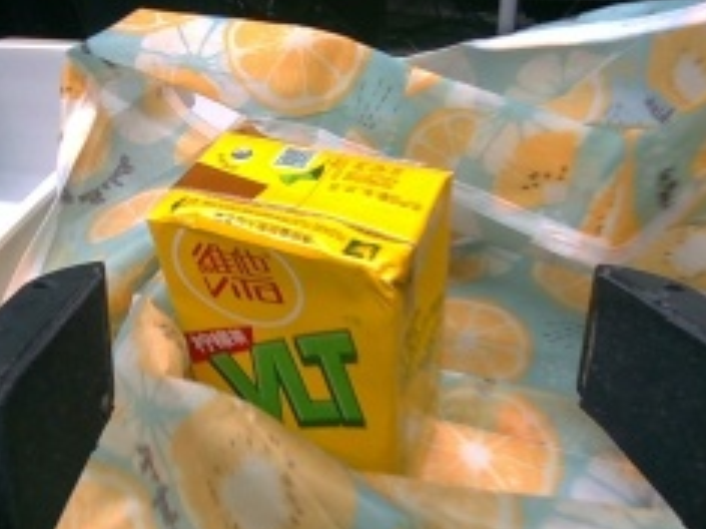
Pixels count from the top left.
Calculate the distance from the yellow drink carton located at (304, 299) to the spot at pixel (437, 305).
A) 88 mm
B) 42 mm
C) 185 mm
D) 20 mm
B
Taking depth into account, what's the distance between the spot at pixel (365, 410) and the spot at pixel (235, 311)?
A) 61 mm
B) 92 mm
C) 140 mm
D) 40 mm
D
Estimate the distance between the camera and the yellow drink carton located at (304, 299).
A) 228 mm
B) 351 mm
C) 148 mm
C
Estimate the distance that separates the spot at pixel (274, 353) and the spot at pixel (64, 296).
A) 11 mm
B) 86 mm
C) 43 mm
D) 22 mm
B
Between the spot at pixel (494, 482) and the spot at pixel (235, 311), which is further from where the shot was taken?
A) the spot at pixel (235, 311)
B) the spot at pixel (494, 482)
B
